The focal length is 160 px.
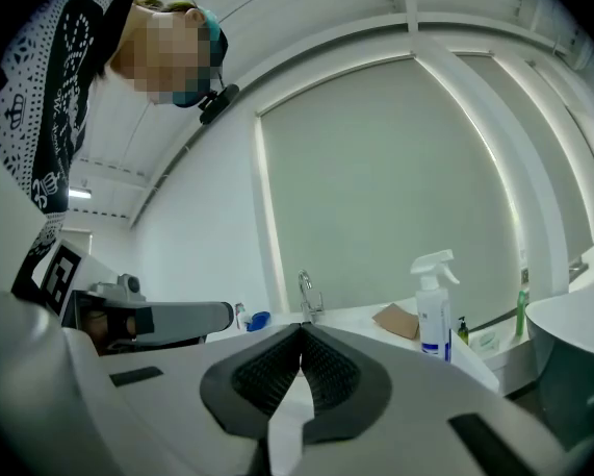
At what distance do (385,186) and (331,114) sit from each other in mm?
705

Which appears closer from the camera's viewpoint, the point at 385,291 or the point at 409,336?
the point at 409,336

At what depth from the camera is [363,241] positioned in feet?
2.70

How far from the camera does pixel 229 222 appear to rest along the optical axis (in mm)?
1057

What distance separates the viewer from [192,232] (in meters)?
1.28

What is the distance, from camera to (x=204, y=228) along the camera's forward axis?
1.20 metres

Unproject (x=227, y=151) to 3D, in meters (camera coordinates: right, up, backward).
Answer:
(-0.593, 0.735, -1.181)

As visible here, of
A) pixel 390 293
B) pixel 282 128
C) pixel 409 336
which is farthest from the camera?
pixel 282 128

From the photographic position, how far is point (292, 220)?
40.47 inches

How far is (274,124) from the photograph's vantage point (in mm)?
1209

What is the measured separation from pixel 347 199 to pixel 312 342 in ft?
2.93

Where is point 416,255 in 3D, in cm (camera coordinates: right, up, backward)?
(62.7, -8.8, -69.1)

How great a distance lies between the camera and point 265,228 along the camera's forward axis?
1.02 meters

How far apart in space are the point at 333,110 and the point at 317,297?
127.5cm

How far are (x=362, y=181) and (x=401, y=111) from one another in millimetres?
602

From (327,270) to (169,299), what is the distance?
6.099 feet

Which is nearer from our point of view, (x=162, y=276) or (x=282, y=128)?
(x=282, y=128)

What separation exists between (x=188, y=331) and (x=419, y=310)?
1.098 feet

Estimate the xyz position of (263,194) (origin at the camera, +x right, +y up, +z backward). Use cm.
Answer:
(-24.0, 31.5, -109.3)

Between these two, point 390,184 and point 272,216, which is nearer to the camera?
point 390,184

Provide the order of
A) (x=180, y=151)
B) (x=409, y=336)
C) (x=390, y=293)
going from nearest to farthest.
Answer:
(x=409, y=336) < (x=390, y=293) < (x=180, y=151)

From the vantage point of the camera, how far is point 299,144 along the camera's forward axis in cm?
107.1

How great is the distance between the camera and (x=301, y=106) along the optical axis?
1.11 metres
